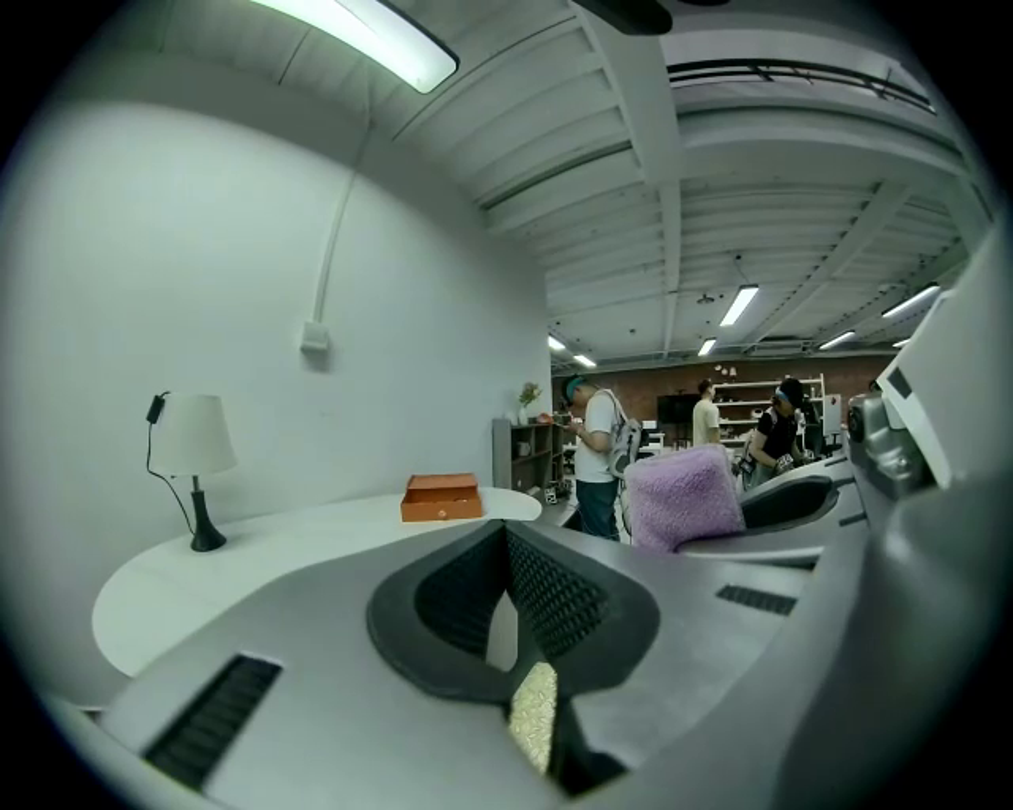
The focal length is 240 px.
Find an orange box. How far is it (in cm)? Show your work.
Pixel: (431, 495)
Edge pixels: (403, 498), (478, 496)
Apparent size = √((478 − 403)² + (498 − 496)²) = 75 px
Real size ≈ 25.7 cm
Depth = focal length × real size / apparent size = 240 × 25.7 / 75 = 82.2 cm
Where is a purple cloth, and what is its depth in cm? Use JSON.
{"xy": [684, 495], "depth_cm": 10.0}
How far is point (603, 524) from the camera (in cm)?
143.3
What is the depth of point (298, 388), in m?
0.661
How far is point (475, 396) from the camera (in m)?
1.397
